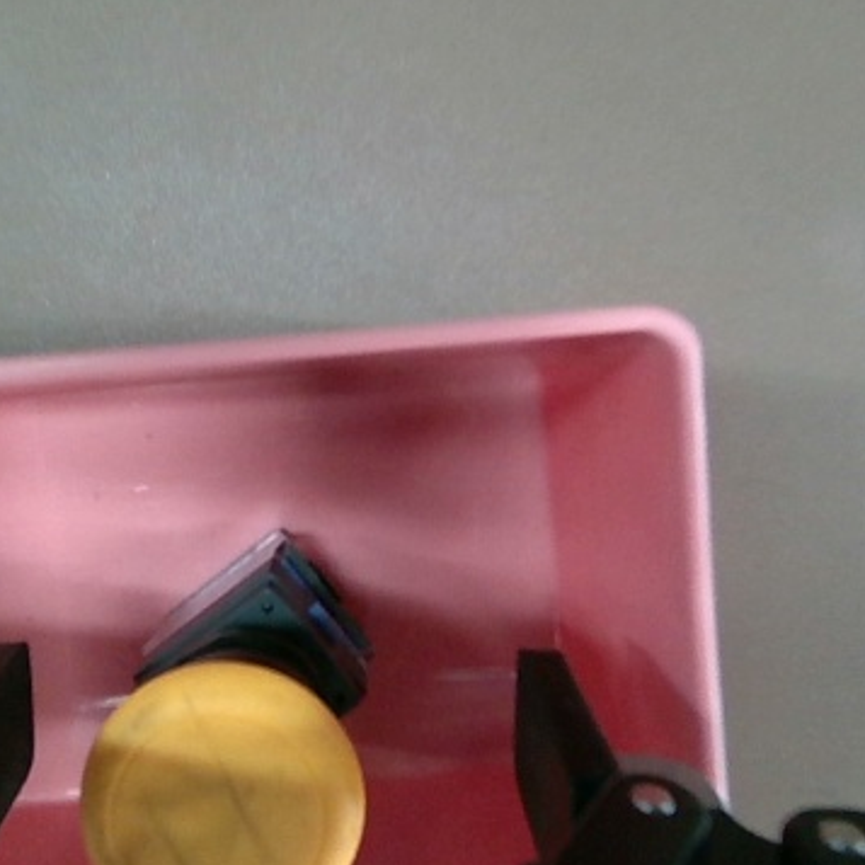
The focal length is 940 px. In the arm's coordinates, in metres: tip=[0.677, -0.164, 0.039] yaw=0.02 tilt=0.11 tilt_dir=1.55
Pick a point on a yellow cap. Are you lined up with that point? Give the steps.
Yellow cap: at (221, 778)
Spot straight below the gripper: (281, 681)
Offset right in the image ≈ -0.006 m
Offset up in the image ≈ 0.002 m
Image right, in the arm's axes = (cos(yaw), sin(yaw)) = (cos(0.02), sin(0.02)) = (1.000, 0.020)
Image up, in the arm's axes = (-sin(yaw), cos(yaw)) = (-0.020, 1.000)
Move = offset right × image right + offset up × image up = -0.006 × (1.000, 0.020) + 0.002 × (-0.020, 1.000) = (-0.006, 0.002) m
Goal = tip + move = (0.677, -0.164) + (-0.006, 0.002) = (0.671, -0.162) m
Distance to move = √((-0.006)² + 0.002²) = 0.006 m
Lined up (within 0.02 m)? 0.006 < 0.02, so yes
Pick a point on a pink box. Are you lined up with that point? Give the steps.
Pink box: at (495, 483)
Spot straight below the gripper: (281, 681)
Offset right in the image ≈ 0.045 m
Offset up in the image ≈ 0.029 m
Image right, in the arm's axes = (cos(yaw), sin(yaw)) = (cos(0.02), sin(0.02)) = (1.000, 0.020)
Image up, in the arm's axes = (-sin(yaw), cos(yaw)) = (-0.020, 1.000)
Move = offset right × image right + offset up × image up = 0.045 × (1.000, 0.020) + 0.029 × (-0.020, 1.000) = (0.044, 0.030) m
Goal = tip + move = (0.677, -0.164) + (0.044, 0.030) = (0.721, -0.134) m
Distance to move = √(0.044² + 0.030²) = 0.053 m
Lined up (within 0.02 m)? 0.053 ≥ 0.02, so no
